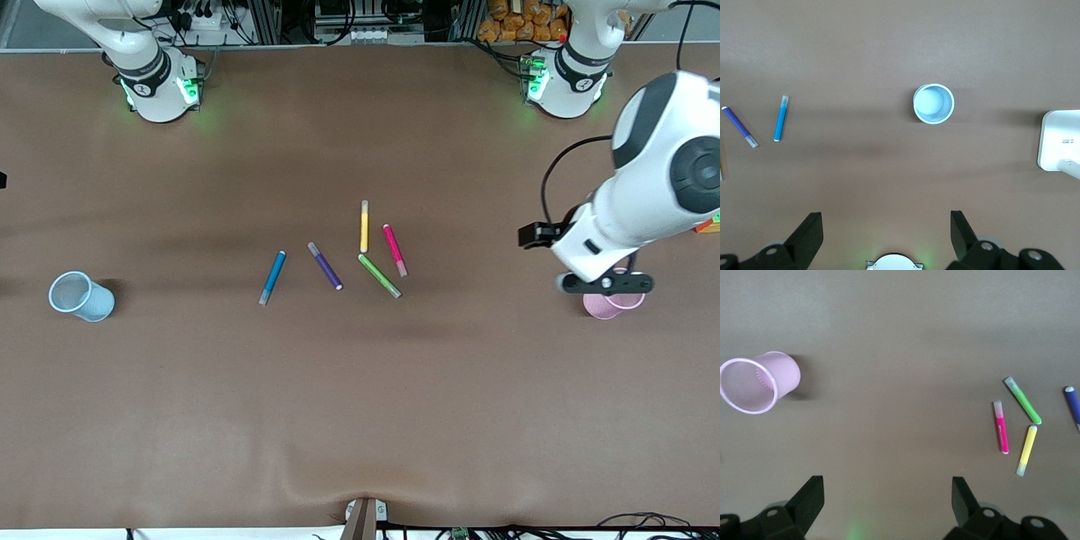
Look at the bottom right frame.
Which way should the end effector shift to line up with the pink cup seen at (759, 380), left or right?
Left, no doubt.
Estimate the distance from the camera to the pink cup seen at (759, 380). In inches, please.
Estimated at 16.4 inches.
Am I supposed to move up or down in my camera frame to point at the pink cup seen at (759, 380)?
Up, as the camera sees it.
